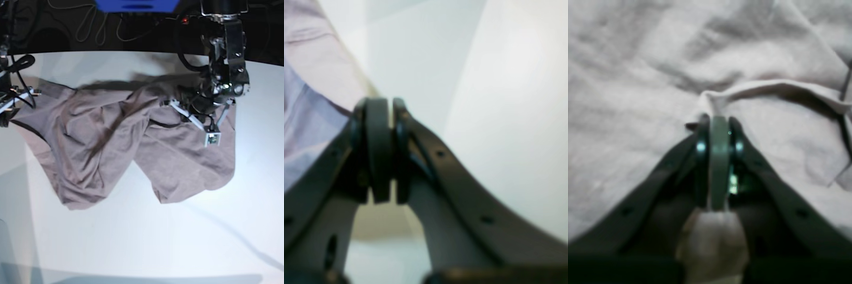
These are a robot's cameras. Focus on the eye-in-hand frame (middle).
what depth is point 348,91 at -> The range from the camera to point 348,91 is 21.6 cm.
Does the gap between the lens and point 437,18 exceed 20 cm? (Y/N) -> Y
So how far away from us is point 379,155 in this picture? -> Measured from the camera, point 379,155 is 9.2 cm away.
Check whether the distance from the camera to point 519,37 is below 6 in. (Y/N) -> N
